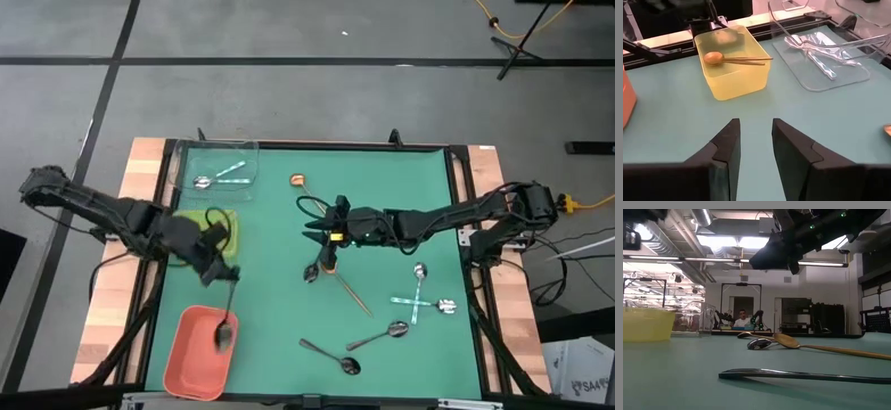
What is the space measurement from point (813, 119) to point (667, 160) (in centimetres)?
24.9

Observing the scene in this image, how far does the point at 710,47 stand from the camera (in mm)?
460

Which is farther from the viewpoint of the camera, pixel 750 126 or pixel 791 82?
pixel 791 82

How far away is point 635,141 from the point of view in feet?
0.986

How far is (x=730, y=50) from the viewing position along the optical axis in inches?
18.83

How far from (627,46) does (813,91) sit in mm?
447

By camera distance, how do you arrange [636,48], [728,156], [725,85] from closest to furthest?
[728,156] → [725,85] → [636,48]

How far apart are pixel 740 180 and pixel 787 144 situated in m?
0.194

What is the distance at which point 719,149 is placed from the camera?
0.223ft

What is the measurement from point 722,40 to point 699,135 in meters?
0.267

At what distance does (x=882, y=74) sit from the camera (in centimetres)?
39.2

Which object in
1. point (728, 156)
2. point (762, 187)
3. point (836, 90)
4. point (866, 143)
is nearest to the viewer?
point (728, 156)

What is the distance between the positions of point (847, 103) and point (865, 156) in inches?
4.09

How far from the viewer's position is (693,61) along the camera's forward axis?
1.542 feet

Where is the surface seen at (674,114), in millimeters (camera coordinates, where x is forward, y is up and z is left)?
(342, -27, 163)

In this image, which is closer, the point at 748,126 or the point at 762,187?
the point at 762,187

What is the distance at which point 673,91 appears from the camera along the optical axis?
0.390 metres

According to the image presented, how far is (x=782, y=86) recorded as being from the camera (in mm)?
386

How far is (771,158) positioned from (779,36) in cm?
36.2

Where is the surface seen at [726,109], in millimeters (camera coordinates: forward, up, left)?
(346, -17, 59)

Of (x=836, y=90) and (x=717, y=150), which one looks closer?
(x=717, y=150)

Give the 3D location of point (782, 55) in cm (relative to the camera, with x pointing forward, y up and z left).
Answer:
(46.4, 11.3, -6.4)

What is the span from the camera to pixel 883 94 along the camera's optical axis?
1.163ft
